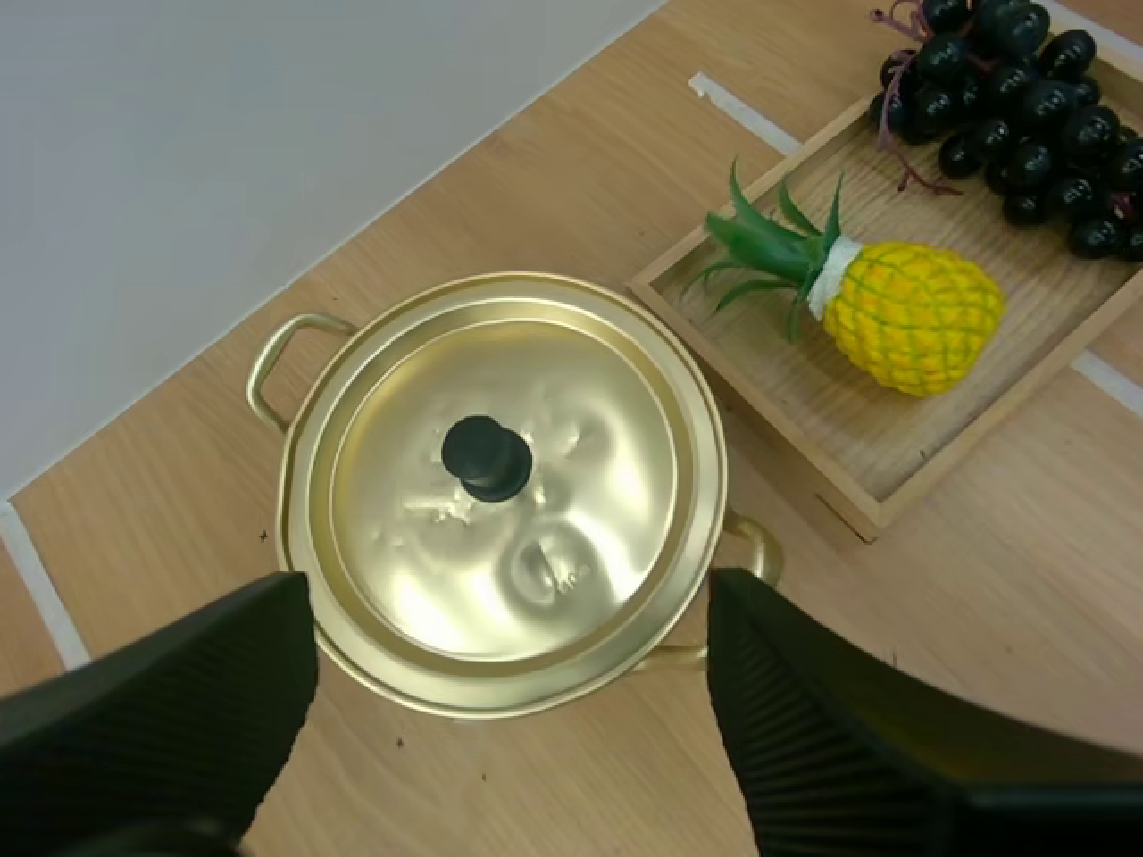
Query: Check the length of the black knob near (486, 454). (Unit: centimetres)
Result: 3.4cm
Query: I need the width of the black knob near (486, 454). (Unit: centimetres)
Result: 2.4cm
